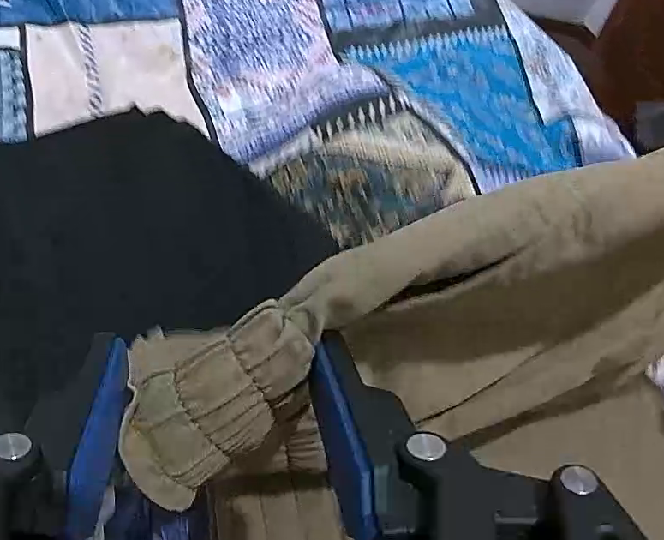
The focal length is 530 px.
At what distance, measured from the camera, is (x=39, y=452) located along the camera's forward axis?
0.217 feet

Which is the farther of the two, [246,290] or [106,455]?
[246,290]

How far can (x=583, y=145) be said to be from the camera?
54.0 cm

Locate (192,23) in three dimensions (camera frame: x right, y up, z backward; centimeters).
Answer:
(-13.5, 25.1, -48.1)

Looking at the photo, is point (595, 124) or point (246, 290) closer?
point (246, 290)

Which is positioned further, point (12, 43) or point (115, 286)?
point (12, 43)

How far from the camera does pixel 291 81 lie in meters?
0.491

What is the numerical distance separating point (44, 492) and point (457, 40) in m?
0.622

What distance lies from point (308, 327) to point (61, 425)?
2.25 inches

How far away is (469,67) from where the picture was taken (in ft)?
1.865

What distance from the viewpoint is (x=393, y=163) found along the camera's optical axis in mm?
386

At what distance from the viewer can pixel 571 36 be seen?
214.2cm

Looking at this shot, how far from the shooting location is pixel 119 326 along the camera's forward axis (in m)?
0.313

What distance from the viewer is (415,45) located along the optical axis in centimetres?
57.2

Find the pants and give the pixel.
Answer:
[542, 263]

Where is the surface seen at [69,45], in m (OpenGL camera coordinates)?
(-0.240, 0.210, -0.416)

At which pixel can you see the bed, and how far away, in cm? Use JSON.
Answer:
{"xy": [302, 23], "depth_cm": 54.8}

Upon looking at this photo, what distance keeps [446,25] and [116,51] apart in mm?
383

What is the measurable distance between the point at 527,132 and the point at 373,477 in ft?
1.518
